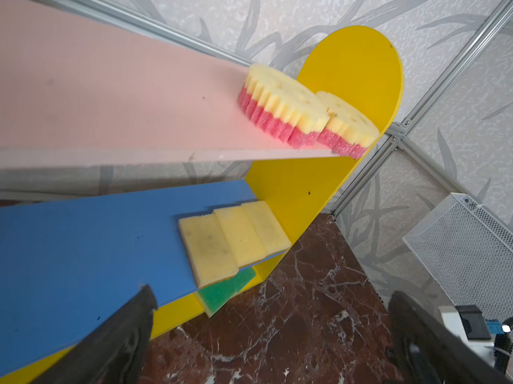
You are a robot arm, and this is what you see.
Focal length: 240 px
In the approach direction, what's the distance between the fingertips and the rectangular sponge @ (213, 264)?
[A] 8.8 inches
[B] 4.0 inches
A

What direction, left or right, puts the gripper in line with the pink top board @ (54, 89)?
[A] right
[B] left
B

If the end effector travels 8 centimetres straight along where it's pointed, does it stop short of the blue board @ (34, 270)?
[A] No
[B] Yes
B

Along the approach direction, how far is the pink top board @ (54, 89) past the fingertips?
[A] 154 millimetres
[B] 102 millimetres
B

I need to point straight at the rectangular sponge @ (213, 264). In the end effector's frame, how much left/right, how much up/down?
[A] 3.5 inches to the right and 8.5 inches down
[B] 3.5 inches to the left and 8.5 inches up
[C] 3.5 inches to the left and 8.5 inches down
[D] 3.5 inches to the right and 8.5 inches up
C

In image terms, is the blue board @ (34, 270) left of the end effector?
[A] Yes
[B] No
A

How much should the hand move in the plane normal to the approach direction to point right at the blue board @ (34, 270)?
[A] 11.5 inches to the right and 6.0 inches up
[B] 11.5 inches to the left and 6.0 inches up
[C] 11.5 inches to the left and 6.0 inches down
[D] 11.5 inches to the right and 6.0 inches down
C

